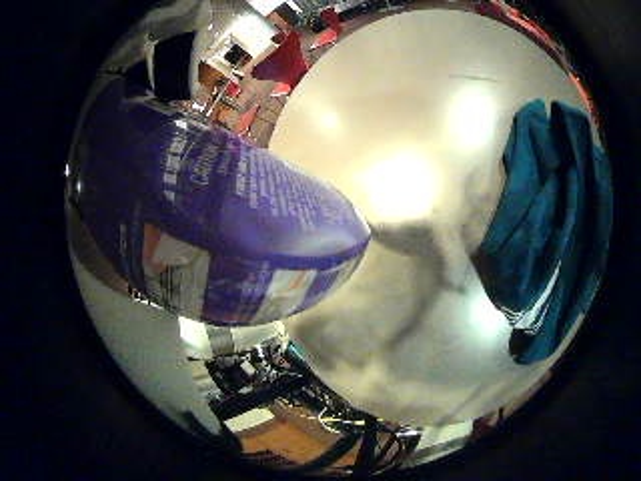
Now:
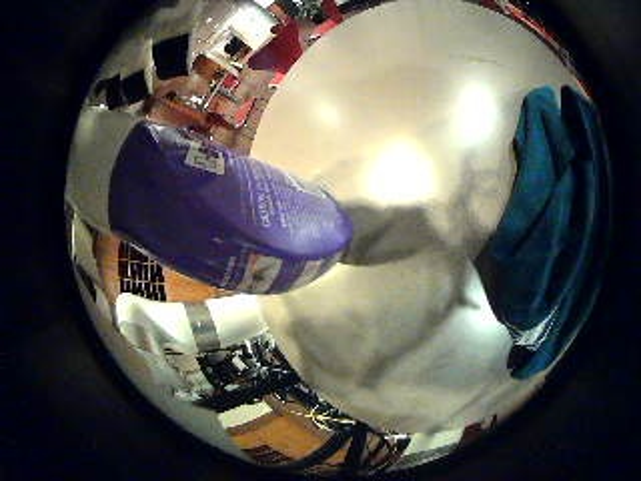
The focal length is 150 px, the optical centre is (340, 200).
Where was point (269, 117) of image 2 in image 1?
[281, 130]
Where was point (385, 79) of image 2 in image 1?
[387, 97]
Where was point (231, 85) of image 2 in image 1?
[233, 93]
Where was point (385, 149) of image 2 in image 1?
[389, 164]
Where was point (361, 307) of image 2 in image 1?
[370, 306]
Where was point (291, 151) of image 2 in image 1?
[301, 164]
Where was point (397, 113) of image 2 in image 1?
[399, 131]
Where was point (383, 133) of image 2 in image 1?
[387, 149]
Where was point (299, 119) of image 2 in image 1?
[307, 133]
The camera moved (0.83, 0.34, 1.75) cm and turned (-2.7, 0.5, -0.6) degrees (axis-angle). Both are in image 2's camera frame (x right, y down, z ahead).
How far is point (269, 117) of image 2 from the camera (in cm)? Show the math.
In image 1: (281, 130)
Lens distortion: too large to triangulate
Estimated depth ≈ 26.3 cm
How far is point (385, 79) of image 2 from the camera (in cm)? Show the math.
In image 1: (387, 97)
Lens distortion: too large to triangulate
Estimated depth ≈ 15.0 cm
